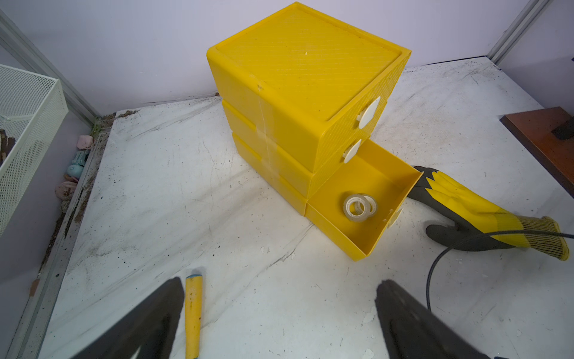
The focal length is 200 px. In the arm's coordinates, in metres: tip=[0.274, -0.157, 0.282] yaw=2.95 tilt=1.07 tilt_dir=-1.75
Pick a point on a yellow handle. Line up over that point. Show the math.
Yellow handle: pixel (194, 281)
Going straight down, the gripper lands at: (284, 315)
Gap right in the image ≈ -0.143 m
Gap up in the image ≈ 0.042 m
Image right, in the arm's axes = (cos(yaw), sin(yaw)) = (cos(2.95), sin(2.95)) = (-0.982, 0.190)
Image up, in the arm's axes = (-sin(yaw), cos(yaw)) = (-0.190, -0.982)
Move = gap right * image right + gap up * image up = -0.143 * (-0.982, 0.190) + 0.042 * (-0.190, -0.982) = (0.132, -0.068) m
Goal = tip + move = (0.274, -0.157) + (0.132, -0.068) = (0.406, -0.225) m
Distance to move = sqrt(0.132^2 + (-0.068)^2) = 0.148 m
Lined up before moving (within 0.02 m)? 0.148 >= 0.02, so no
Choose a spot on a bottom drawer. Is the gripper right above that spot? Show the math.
Bottom drawer: pixel (377, 175)
Going straight down, the gripper lands at: (284, 315)
Gap right in the image ≈ 0.199 m
Gap up in the image ≈ 0.234 m
Image right, in the arm's axes = (cos(yaw), sin(yaw)) = (cos(2.95), sin(2.95)) = (-0.982, 0.190)
Image up, in the arm's axes = (-sin(yaw), cos(yaw)) = (-0.190, -0.982)
Move = gap right * image right + gap up * image up = 0.199 * (-0.982, 0.190) + 0.234 * (-0.190, -0.982) = (-0.240, -0.192) m
Goal = tip + move = (0.274, -0.157) + (-0.240, -0.192) = (0.034, -0.349) m
Distance to move = sqrt((-0.240)^2 + (-0.192)^2) = 0.307 m
Lined up (within 0.02 m)? 0.307 >= 0.02, so no
